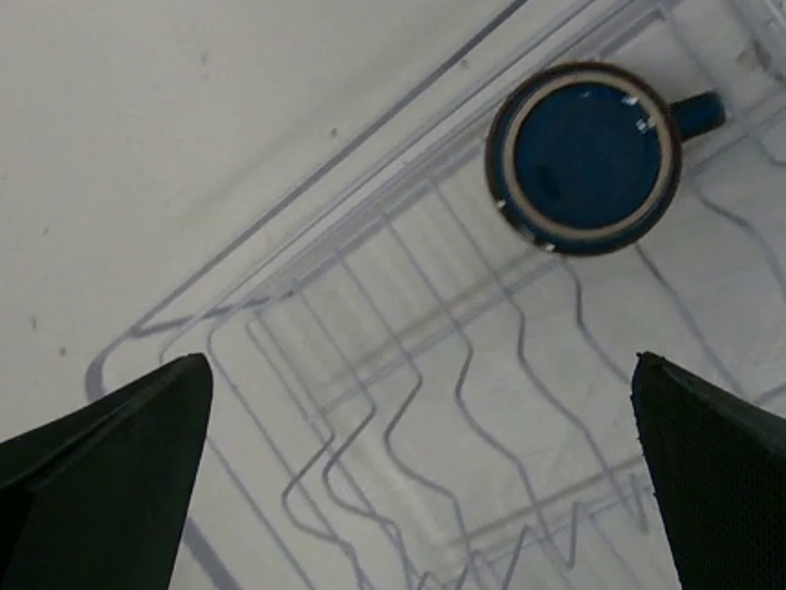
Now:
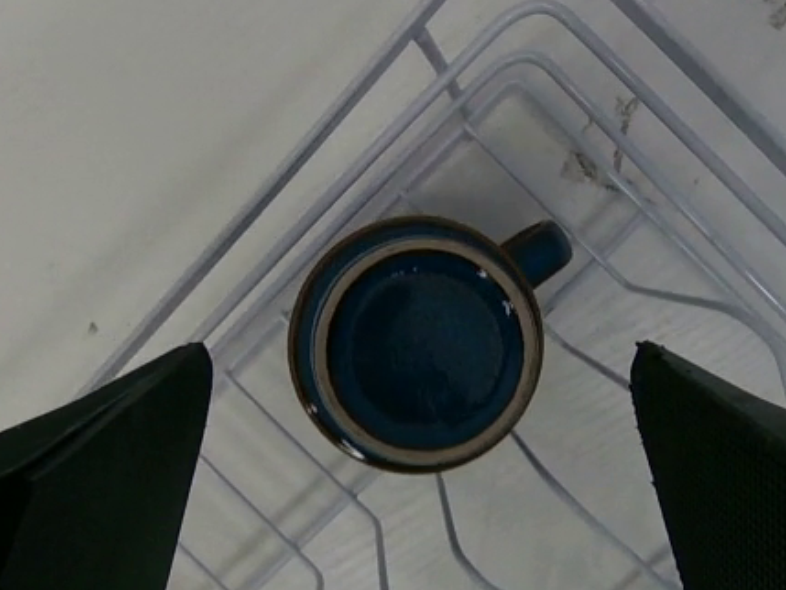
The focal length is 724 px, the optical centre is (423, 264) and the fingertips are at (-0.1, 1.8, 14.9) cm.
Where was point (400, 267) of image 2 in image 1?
[577, 92]
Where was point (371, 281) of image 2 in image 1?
[553, 98]
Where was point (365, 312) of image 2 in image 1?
[544, 125]
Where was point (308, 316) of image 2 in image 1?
[503, 117]
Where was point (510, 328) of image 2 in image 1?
[651, 150]
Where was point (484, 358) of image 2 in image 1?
[627, 168]
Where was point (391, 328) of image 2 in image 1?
[562, 139]
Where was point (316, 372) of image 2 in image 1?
[505, 164]
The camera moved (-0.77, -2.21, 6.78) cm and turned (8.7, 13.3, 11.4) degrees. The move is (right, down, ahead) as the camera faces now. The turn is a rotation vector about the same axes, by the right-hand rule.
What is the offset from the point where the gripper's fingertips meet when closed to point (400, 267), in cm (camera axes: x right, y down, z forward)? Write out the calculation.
Match in image 1: (577, 92)
Lens distortion: small
Without the rotation = (577, 92) rotated by (-8.7, -13.3, -11.4) degrees = (381, 197)
Parallax in y = 197 − 267 = -70 px
Pixels from centre = 197 − 264 = -67 px
Depth = (focal length × move down − pixels from centre × move ahead) ÷ parallax = (724 × (-2.21) − (-67) × 6.78) ÷ (-70) = (-1600.04 − (-454.26)) ÷ (-70) = -1145.78 ÷ (-70) = 16.4 cm
Right of the camera = (x − centre x) × depth ÷ focal length = (400 − 423) × 16.4 ÷ 724 = -0.5 cm
Down from the camera = (y − centre y) × depth ÷ focal length = (267 − 264) × 16.4 ÷ 724 = 0.1 cm
From the fingertips = (right, down, depth) − fingertips = (-0.5, 0.1, 16.4) − (-0.1, 1.8, 14.9) = (-0.4, -1.7, 1.5) cm
Between the fingers? no
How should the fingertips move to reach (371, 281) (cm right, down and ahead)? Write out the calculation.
Match in image 1: (553, 98)
Lens distortion: small
Without the rotation = (553, 98) rotated by (-8.7, -13.3, -11.4) degrees = (360, 206)
Parallax in y = 206 − 281 = -75 px
Pixels from centre = 206 − 264 = -58 px
Depth = (focal length × move down − pixels from centre × move ahead) ÷ parallax = (724 × (-2.21) − (-58) × 6.78) ÷ (-75) = (-1600.04 − (-393.24)) ÷ (-75) = -1206.8 ÷ (-75) = 16.1 cm
Right of the camera = (x − centre x) × depth ÷ focal length = (371 − 423) × 16.1 ÷ 724 = -1.2 cm
Down from the camera = (y − centre y) × depth ÷ focal length = (281 − 264) × 16.1 ÷ 724 = 0.4 cm
From the fingertips = (right, down, depth) − fingertips = (-1.2, 0.4, 16.1) − (-0.1, 1.8, 14.9) = (-1.1, -1.4, 1.2) cm
Between the fingers? no
